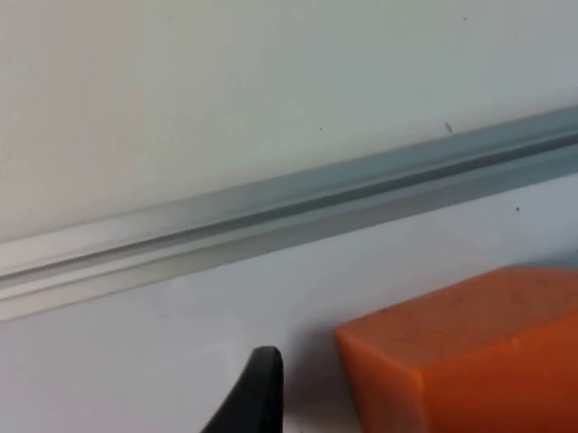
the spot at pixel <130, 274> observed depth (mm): 138
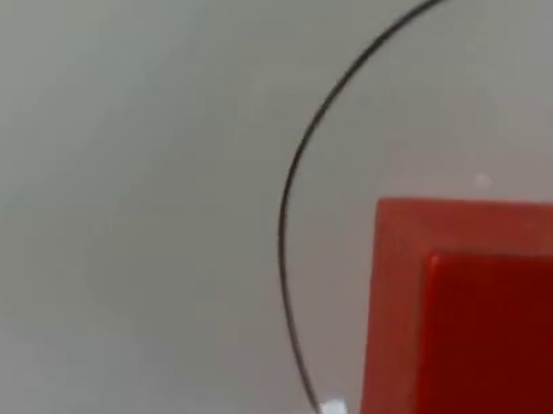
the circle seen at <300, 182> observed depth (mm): 144
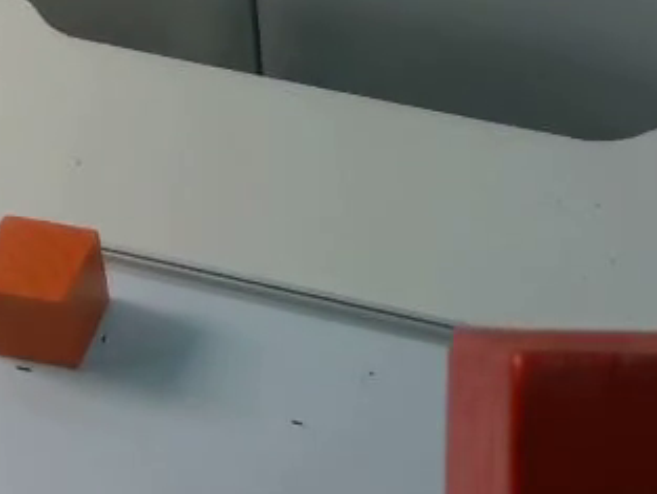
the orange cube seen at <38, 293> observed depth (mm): 586
